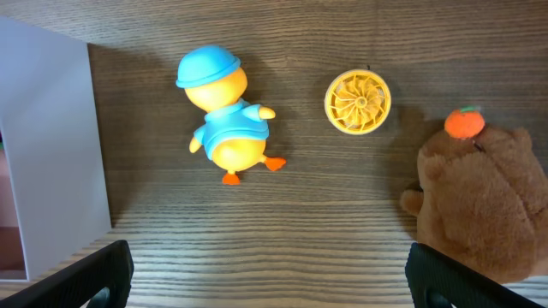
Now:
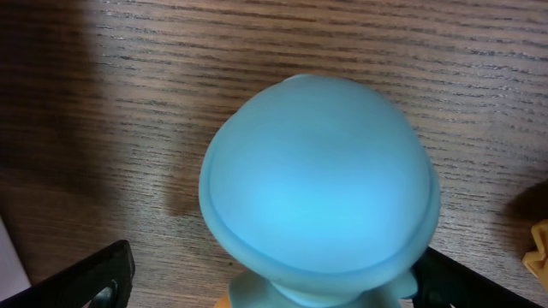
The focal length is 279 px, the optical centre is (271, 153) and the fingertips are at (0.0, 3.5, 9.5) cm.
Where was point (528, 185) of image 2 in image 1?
[313, 82]
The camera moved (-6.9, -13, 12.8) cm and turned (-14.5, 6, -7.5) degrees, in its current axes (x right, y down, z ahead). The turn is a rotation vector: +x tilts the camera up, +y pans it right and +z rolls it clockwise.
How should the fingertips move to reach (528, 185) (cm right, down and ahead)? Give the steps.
Same point in image 1: (313, 82)
Lens distortion: small
Without the rotation = (313, 82) rotated by (14.5, -6, 7.5) degrees = (301, 6)
Parallax in x = 301 - 528 = -227 px
Pixels from centre = 301 - 271 = 30 px
Depth = (focal length · move right - pixels from centre · move ahead) / parallax = (279 · (-6.9) - 30 · 12.8) / (-227) = (-1925.1 - 384) / (-227) = -2309.1 / (-227) = 10.2 cm
Right of the camera = (x - centre x) · depth / focal length = (528 - 271) · 10.2 / 279 = 9.4 cm
Down from the camera = (y - centre y) · depth / focal length = (185 - 153) · 10.2 / 279 = 1.2 cm
Offset = (right, down, depth) - fingertips = (9.4, 1.2, 10.2) - (0.0, 3.5, 9.5) = (9.4, -2.3, 0.7) cm
If I closed now, would that point be between the fingertips? no
